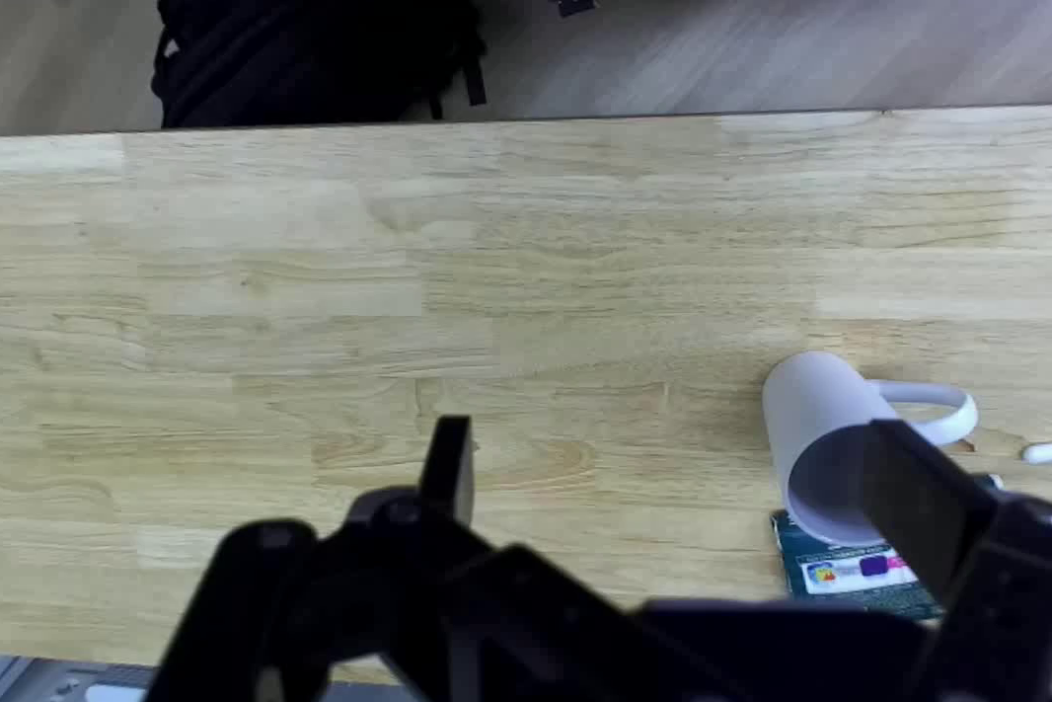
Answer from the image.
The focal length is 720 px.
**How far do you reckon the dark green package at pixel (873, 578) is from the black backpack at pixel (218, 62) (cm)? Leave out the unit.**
77.2

